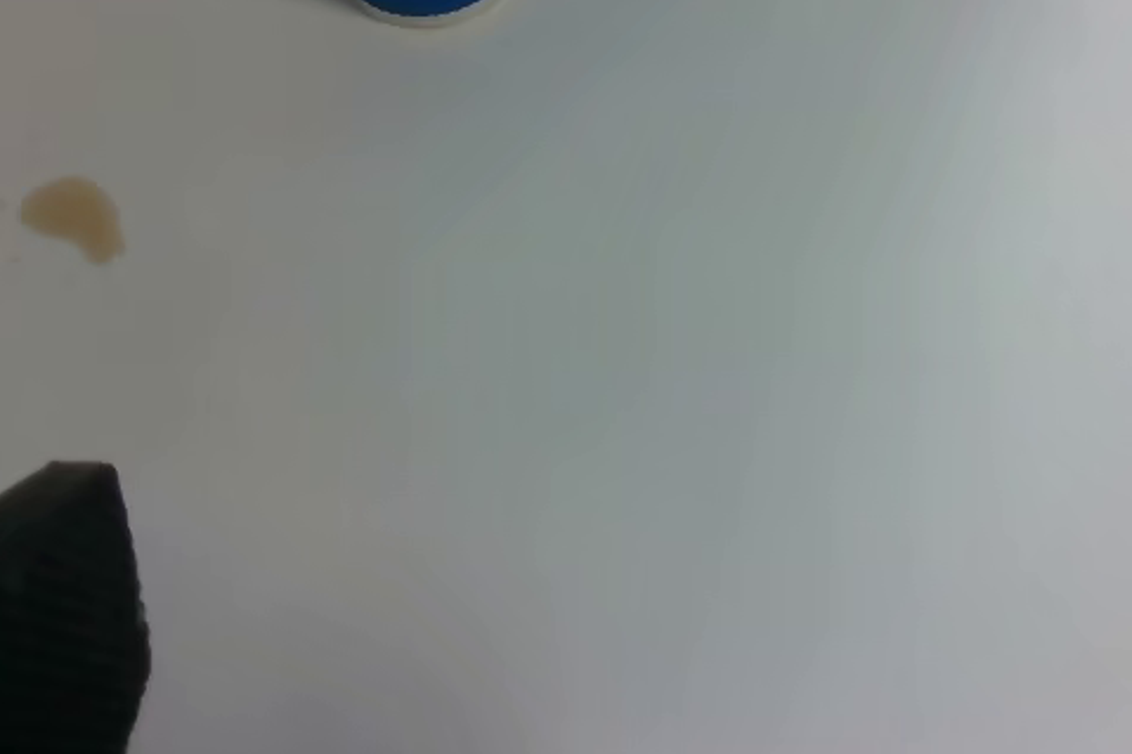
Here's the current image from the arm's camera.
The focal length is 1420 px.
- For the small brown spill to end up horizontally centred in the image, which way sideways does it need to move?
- right
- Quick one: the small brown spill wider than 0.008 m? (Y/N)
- Y
